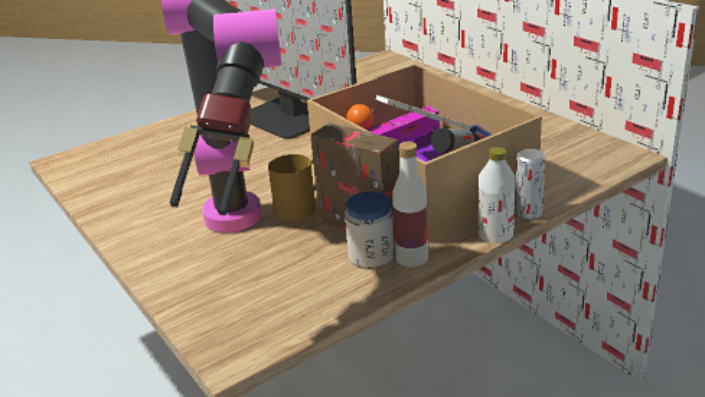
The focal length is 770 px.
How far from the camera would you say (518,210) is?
1503mm

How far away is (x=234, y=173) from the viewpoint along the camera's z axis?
1109 mm

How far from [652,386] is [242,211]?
117.8 cm

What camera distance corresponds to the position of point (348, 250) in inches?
56.03

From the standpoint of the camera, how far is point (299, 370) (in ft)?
6.993

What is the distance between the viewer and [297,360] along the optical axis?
1.233 m

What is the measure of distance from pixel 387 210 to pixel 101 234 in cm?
60.8

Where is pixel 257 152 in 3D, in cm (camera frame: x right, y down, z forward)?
(-22.8, -11.1, 184.0)

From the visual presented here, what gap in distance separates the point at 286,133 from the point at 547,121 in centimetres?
64.4

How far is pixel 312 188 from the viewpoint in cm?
155.5

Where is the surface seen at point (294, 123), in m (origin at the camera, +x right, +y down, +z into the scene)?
(-0.146, -0.191, 1.944)

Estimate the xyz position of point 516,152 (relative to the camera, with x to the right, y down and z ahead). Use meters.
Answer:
(0.325, -0.092, 1.508)

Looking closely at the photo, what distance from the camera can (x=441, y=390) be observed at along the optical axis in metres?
2.029

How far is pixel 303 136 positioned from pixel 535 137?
0.614 meters

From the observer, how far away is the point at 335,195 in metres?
1.488

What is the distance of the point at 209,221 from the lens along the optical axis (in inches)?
60.53

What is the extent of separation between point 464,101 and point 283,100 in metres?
0.526

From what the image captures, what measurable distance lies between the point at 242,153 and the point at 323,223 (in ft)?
1.483
